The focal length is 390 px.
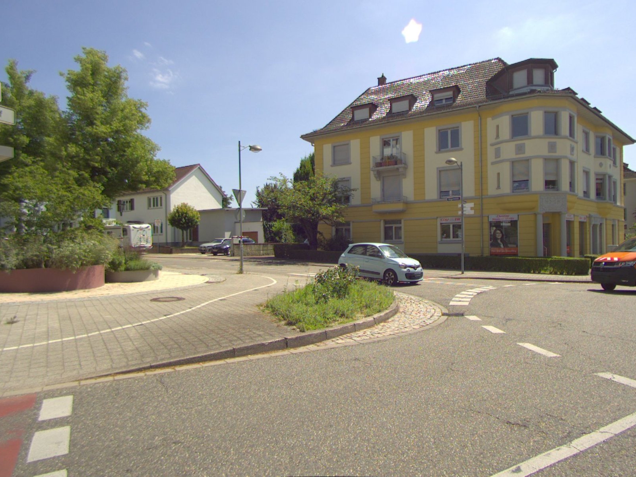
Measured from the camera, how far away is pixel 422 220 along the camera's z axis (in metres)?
29.9

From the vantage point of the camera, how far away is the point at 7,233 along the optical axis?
35.2 feet

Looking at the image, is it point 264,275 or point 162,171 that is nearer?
point 264,275

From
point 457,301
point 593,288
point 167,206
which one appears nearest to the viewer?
point 457,301

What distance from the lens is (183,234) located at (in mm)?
45476

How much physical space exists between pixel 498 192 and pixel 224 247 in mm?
22202

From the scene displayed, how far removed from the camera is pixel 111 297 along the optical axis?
9147 millimetres

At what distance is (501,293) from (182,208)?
33.4 meters

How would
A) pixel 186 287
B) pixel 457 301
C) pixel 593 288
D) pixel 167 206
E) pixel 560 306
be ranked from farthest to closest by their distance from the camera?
pixel 167 206
pixel 593 288
pixel 186 287
pixel 457 301
pixel 560 306

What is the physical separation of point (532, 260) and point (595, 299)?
11.6 metres

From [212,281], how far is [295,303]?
6.21 meters

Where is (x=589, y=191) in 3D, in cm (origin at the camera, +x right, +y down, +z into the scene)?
(2219, -368, 3129)

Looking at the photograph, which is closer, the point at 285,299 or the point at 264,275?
the point at 285,299

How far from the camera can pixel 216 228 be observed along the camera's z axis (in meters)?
42.6

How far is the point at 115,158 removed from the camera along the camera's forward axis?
24837 mm

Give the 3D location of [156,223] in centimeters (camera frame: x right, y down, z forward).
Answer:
(-1895, -166, 4654)

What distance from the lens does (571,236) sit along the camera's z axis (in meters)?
28.1

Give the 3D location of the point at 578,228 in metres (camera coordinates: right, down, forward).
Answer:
(20.42, -0.77, 30.00)

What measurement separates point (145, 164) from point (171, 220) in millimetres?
14483

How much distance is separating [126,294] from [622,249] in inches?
599

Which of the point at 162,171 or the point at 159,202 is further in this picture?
the point at 159,202

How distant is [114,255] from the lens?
12.8 meters

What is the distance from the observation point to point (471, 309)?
9.11 meters
